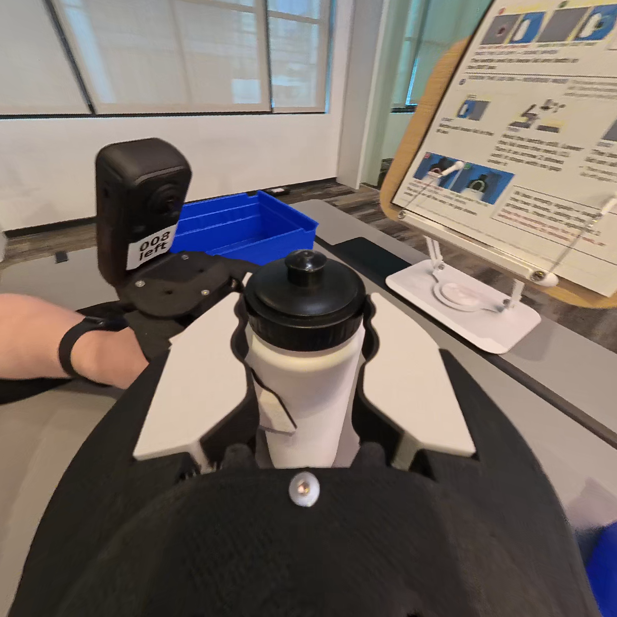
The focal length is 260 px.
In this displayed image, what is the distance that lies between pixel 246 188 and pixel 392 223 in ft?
5.42

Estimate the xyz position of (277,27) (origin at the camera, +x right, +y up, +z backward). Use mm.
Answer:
(-286, 2564, -2364)

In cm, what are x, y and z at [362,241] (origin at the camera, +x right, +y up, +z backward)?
(13.2, 16.4, -63.2)

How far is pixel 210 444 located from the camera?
6.4 centimetres

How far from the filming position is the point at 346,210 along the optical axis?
9.135 ft

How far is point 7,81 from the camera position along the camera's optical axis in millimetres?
1686

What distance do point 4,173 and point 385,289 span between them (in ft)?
9.32

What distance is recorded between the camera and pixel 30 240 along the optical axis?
202.8 cm

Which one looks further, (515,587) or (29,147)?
(29,147)

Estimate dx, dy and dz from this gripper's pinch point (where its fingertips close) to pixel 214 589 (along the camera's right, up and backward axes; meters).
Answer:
(-0.012, -0.048, 0.107)

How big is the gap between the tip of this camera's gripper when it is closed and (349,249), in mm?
479

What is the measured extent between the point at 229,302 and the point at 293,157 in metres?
3.42

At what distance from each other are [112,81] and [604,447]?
10.151ft

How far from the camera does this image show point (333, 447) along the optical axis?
0.698ft

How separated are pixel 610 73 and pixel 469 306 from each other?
295mm

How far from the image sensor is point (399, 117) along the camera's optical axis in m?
3.58

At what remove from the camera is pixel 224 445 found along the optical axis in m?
0.07

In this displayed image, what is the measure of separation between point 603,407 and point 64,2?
3147 millimetres

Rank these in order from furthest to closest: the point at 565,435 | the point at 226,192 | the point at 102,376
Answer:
the point at 226,192
the point at 565,435
the point at 102,376

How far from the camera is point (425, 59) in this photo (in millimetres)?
3432

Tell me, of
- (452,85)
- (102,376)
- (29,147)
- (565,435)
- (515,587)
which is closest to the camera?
(515,587)

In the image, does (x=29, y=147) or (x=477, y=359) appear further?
(x=29, y=147)

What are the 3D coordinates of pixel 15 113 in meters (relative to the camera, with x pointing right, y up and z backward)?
(-1.999, 1.334, -1.769)

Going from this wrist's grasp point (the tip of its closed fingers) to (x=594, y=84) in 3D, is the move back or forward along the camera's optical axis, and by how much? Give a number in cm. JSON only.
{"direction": "forward", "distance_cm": 10.8}

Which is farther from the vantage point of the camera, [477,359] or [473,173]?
[477,359]

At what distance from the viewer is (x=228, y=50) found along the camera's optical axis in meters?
2.26

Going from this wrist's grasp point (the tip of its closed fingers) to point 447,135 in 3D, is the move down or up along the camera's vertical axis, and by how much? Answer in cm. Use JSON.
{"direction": "up", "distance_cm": 23.2}
